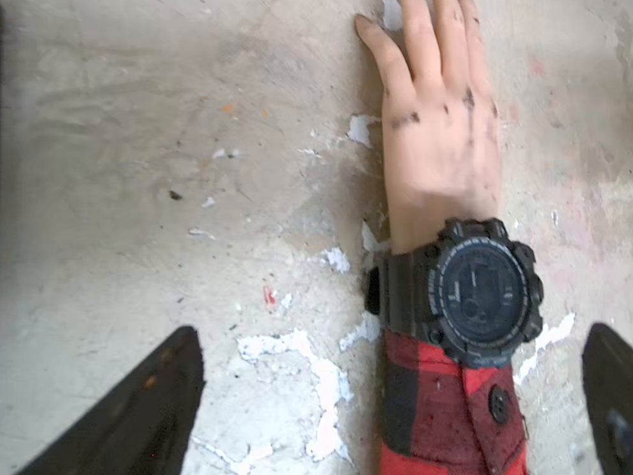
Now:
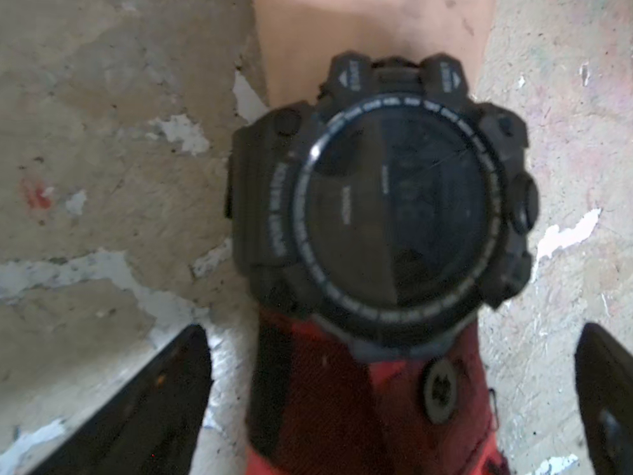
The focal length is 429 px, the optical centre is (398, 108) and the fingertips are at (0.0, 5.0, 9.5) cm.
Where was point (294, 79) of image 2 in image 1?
[416, 229]
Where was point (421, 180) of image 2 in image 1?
[489, 279]
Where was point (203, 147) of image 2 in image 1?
[346, 267]
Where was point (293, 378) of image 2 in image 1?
[418, 400]
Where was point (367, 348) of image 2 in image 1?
[474, 357]
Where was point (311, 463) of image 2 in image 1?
[432, 449]
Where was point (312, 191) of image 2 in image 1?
[444, 284]
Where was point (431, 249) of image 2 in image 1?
[499, 314]
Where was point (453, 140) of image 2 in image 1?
[502, 259]
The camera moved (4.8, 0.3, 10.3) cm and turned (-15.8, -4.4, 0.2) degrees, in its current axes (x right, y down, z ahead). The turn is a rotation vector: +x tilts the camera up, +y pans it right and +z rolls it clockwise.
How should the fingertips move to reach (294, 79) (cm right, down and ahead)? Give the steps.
Same point in image 1: (416, 229)
Lens distortion: small
With the camera's turn undone = (416, 229) rotated by (15.8, 4.4, -0.2) degrees = (448, 108)
Shift in x = 448 - 294 = 154 px
Pixels from centre = 448 - 398 = 50 px
Depth = (focal length * move right - pixels from centre * move ahead) / shift = (429 * 4.8 - 50 * 10.3) / 154 = (2059.2 - 515) / 154 = 1544.2 / 154 = 10.0 cm
Right of the camera = (x - centre x) * depth / focal length = (294 - 398) * 10.0 / 429 = -2.4 cm
Down from the camera = (y - centre y) * depth / focal length = (79 - 108) * 10.0 / 429 = -0.7 cm
Offset = (right, down, depth) - fingertips = (-2.4, -0.7, 10.0) - (0.0, 5.0, 9.5) = (-2.4, -5.7, 0.5) cm
Between the fingers? no
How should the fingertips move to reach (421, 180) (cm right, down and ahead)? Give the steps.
Same point in image 1: (489, 279)
Lens distortion: small
With the camera's turn undone = (489, 279) rotated by (15.8, 4.4, -0.2) degrees = (517, 154)
Shift in x = 517 - 421 = 96 px
Pixels from centre = 517 - 398 = 119 px
Depth = (focal length * move right - pixels from centre * move ahead) / shift = (429 * 4.8 - 119 * 10.3) / 96 = (2059.2 - 1225.7) / 96 = 833.5 / 96 = 8.7 cm
Right of the camera = (x - centre x) * depth / focal length = (421 - 398) * 8.7 / 429 = 0.5 cm
Down from the camera = (y - centre y) * depth / focal length = (180 - 108) * 8.7 / 429 = 1.5 cm
Offset = (right, down, depth) - fingertips = (0.5, 1.5, 8.7) - (0.0, 5.0, 9.5) = (0.5, -3.5, -0.8) cm
Between the fingers? no
